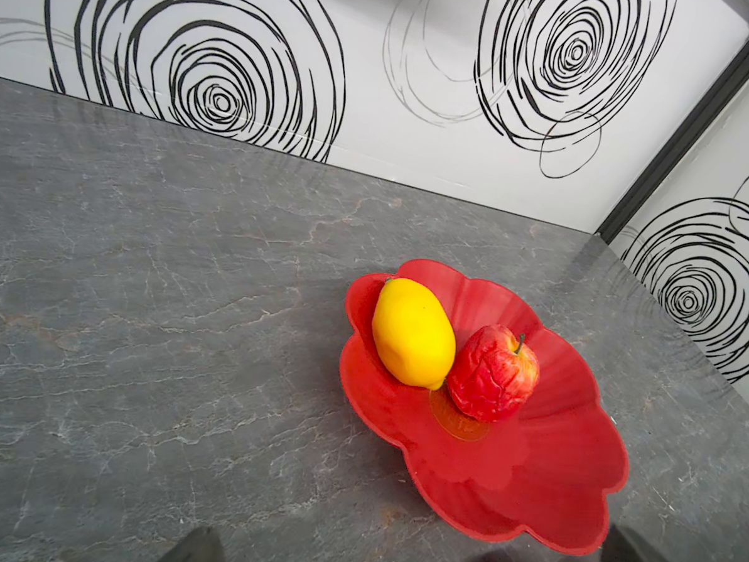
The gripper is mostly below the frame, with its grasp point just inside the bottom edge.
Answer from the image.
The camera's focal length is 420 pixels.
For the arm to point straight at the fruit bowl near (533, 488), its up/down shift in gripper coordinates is 17.9 cm down.
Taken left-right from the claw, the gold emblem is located 4.0 cm to the right.
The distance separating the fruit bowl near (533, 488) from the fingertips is 26.5 cm.
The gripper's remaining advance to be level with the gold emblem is 20.9 cm.
